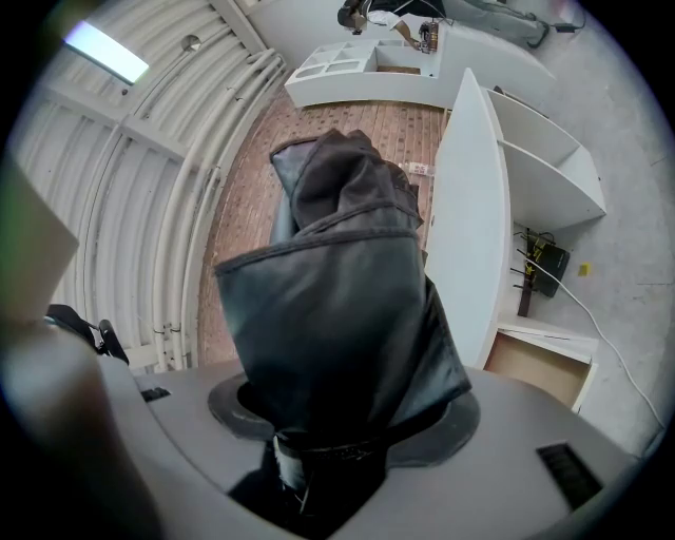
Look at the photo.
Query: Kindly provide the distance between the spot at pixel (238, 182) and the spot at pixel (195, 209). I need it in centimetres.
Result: 46.6 centimetres
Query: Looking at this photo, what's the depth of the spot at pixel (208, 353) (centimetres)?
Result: 121.0 centimetres
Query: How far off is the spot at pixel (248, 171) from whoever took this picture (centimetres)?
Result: 120.3 centimetres
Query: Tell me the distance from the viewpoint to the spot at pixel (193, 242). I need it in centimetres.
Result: 111.2 centimetres
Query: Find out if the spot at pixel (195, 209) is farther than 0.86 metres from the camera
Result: yes
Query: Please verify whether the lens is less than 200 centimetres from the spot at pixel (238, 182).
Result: yes
